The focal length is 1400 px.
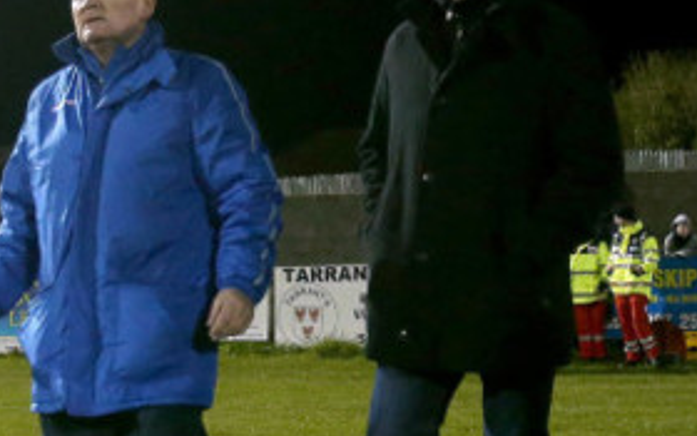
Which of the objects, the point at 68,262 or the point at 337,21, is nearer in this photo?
the point at 68,262

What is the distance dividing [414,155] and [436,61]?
257 mm

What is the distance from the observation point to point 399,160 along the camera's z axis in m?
3.82

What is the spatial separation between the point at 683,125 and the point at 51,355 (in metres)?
31.7

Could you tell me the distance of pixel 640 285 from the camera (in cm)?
1666

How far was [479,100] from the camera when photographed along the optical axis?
368 centimetres

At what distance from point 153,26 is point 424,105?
0.83 meters

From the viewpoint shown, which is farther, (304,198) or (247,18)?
(247,18)

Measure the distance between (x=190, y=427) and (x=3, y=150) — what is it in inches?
2438

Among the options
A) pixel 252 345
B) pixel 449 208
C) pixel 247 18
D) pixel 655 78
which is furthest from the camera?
pixel 247 18

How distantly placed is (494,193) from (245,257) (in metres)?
0.69

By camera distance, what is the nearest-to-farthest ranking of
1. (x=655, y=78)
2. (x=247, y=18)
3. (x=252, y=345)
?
(x=252, y=345) → (x=655, y=78) → (x=247, y=18)

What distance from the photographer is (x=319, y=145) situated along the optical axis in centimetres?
5784

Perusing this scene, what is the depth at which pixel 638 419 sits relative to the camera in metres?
10.7

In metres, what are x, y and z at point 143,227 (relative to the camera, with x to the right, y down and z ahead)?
(-0.55, 0.03, 3.76)

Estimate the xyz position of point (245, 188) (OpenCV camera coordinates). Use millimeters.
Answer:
(-282, -81, 3824)

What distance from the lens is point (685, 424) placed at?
10.3m

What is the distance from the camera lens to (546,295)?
3.64m

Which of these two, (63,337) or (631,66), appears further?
(631,66)

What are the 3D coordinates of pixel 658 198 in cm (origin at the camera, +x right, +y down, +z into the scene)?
(482, -30, 2195)

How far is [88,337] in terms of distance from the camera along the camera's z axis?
3766 millimetres

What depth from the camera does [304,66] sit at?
5459 centimetres

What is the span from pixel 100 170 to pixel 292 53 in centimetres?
5076
